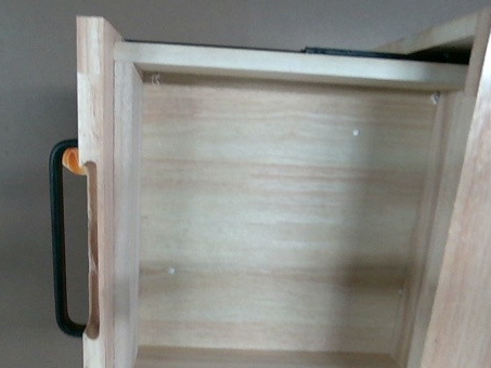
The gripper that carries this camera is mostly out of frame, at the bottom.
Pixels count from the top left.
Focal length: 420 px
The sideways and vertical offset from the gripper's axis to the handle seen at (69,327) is 9.9 cm left and 6.6 cm down.
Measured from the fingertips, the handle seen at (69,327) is 22.6 cm away.
